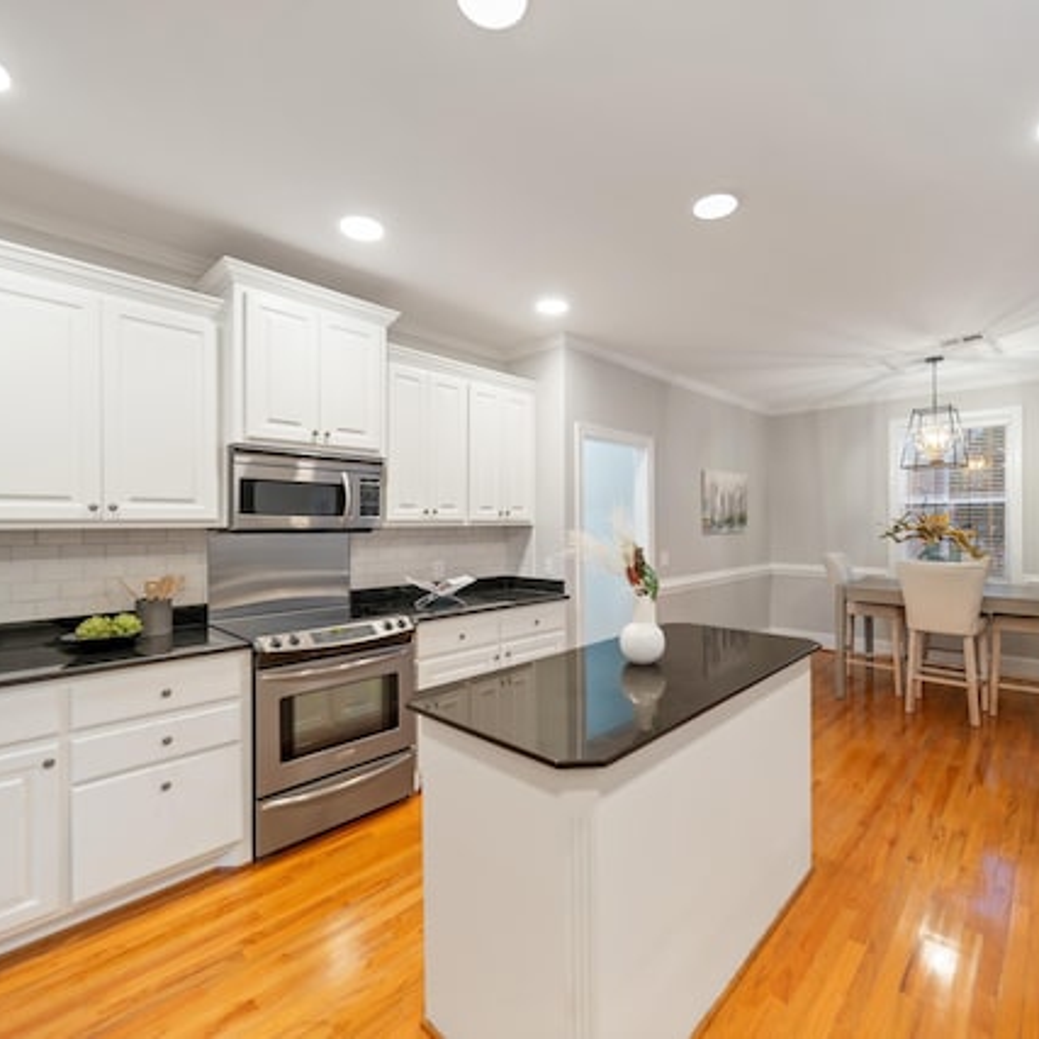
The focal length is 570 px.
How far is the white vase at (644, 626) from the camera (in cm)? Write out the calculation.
Edge pixels: (642, 595), (641, 665)
True size ≈ 24.0 cm
Apparent size = √((642 - 641)² + (665 - 595)²) = 70 px
Distance = focal length × true size / apparent size = 570 × 24.0 / 70 = 195.4 cm
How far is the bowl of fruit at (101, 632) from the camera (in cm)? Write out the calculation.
Edge pixels: (60, 637), (142, 630)
True size ≈ 32.4 cm
Apparent size = √((142 - 60)² + (637 - 630)²) = 82 px
Distance = focal length × true size / apparent size = 570 × 32.4 / 82 = 225.2 cm
